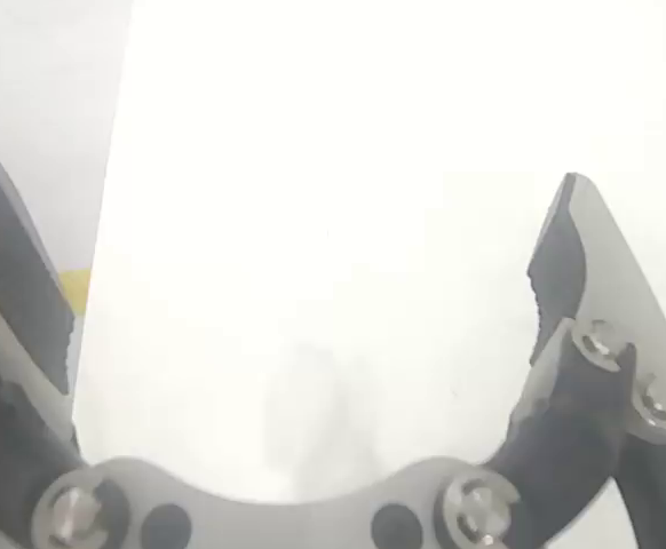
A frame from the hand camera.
In terms of depth, which comes first from the camera: the surface at (231, 37) or the surface at (10, 407)?
Answer:
The surface at (10, 407)
the depth at the surface at (532, 9)?
Answer:
Around 326 mm
please estimate depth for the surface at (26, 370)
Answer:
Around 85 mm
Depth reading at the surface at (156, 30)?
Answer:
Around 376 mm
how far is the surface at (231, 37) from the surface at (532, 9) in real life
Answer:
Around 201 mm
What depth does the camera see the surface at (448, 211) at?
Answer:
Around 282 mm
Quick one: depth of the surface at (342, 366)?
Answer:
Around 260 mm
